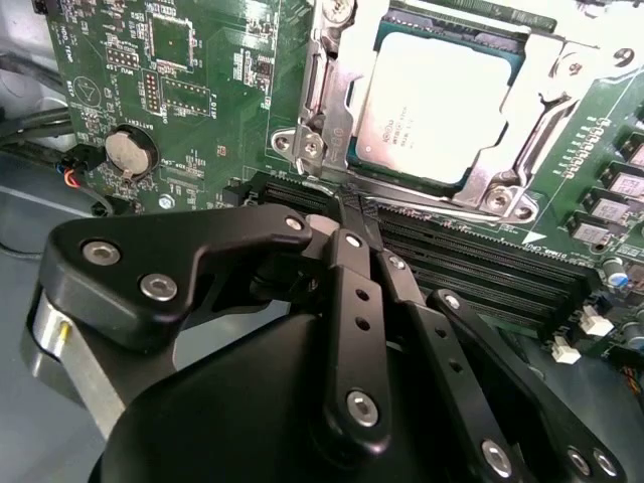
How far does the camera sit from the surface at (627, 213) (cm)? 13.8 centimetres
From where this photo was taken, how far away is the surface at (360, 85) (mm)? 126 millimetres
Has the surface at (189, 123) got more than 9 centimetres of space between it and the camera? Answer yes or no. yes
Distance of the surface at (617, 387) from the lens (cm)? 17.3 centimetres
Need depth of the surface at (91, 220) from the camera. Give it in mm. 77 millimetres
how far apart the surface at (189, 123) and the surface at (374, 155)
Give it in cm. 7.6 centimetres
